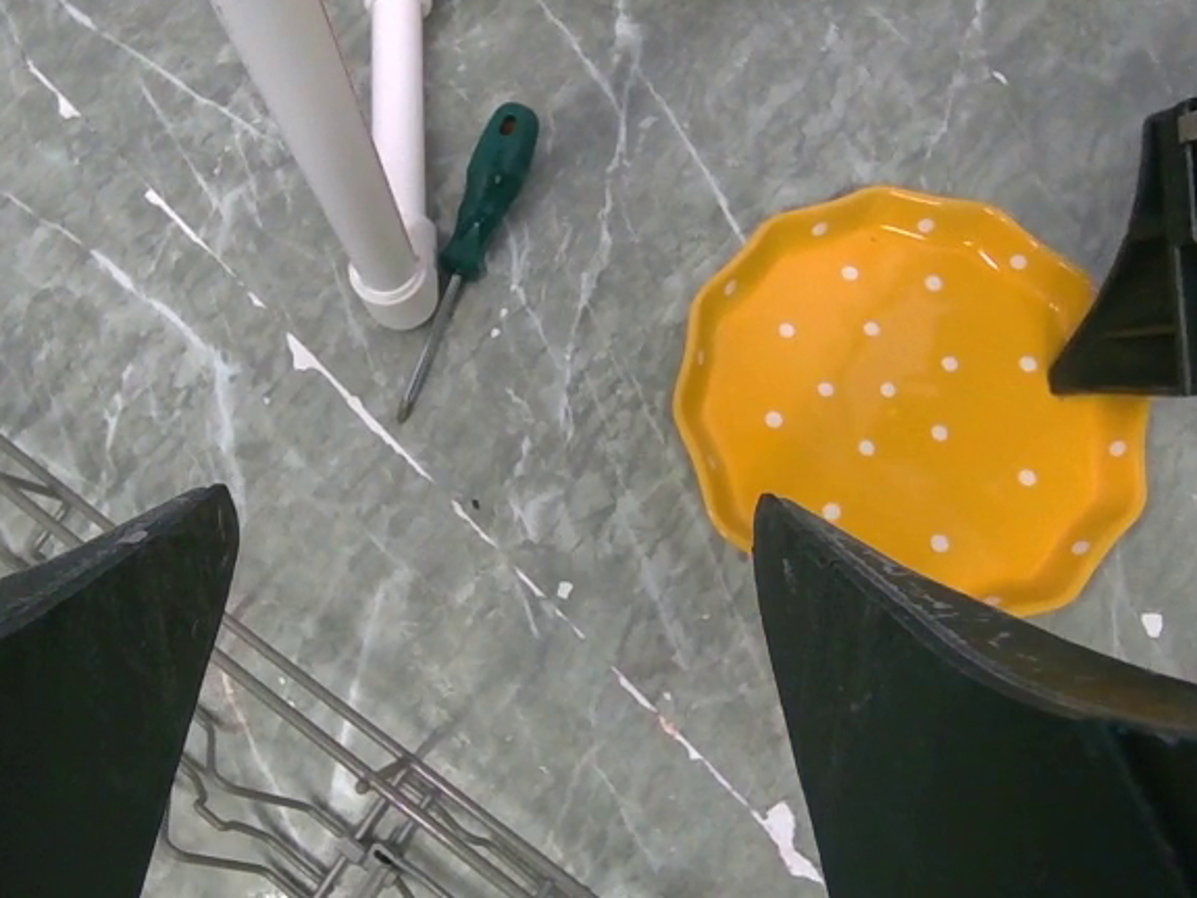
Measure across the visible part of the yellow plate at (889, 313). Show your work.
Physical size ≈ 19.1 cm
Edge pixels: (689, 335), (1143, 443)
Size in pixels = sqrt((1143 - 689)^2 + (443 - 335)^2) = 467 px
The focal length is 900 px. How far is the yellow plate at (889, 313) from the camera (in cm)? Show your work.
Distance = focal length * physical size / size in pixels = 900 * 19.1 / 467 = 36.8 cm
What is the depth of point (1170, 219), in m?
0.309
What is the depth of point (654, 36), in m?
0.458
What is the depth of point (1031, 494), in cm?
37.7
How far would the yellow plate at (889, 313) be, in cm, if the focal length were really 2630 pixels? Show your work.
Distance = focal length * physical size / size in pixels = 2630 * 19.1 / 467 = 107.6 cm
